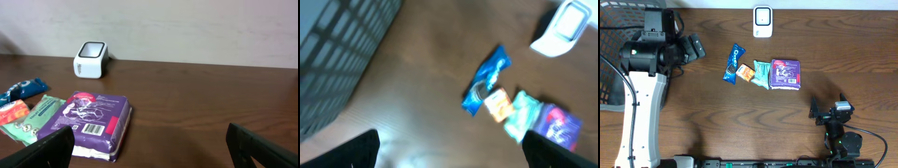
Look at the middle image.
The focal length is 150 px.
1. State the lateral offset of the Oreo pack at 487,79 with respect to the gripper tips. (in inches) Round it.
right 4
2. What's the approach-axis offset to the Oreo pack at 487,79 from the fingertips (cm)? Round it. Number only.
27
